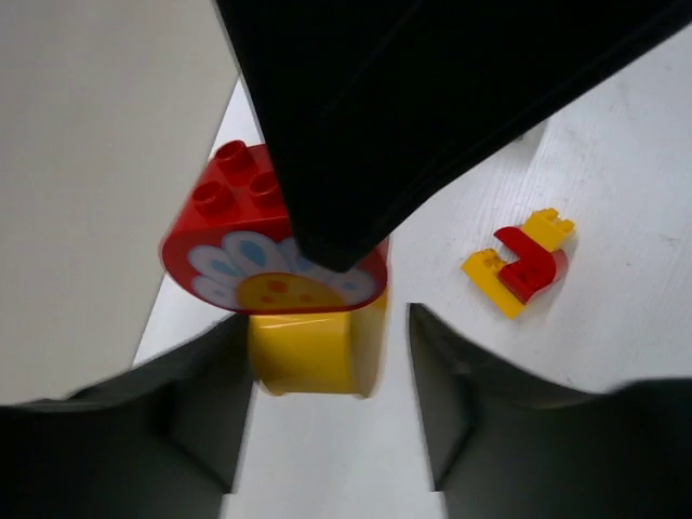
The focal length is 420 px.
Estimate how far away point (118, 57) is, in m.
0.45
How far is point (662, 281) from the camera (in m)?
0.33
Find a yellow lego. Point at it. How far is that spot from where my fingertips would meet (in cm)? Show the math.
Where the fingertips would meet: at (332, 311), depth ≈ 14.9 cm
Yellow lego: at (481, 267), depth ≈ 36.8 cm
Ahead = object depth - fingertip depth = 36.8 - 14.9 = 21.9 cm
Right of the fingertips ≈ 12.1 cm
Down from the fingertips ≈ -1.4 cm
Total distance = √(ahead² + right² + down²) = √(21.9² + 12.1² + (-1.4)²) = 25.1 cm
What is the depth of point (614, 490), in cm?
3.8
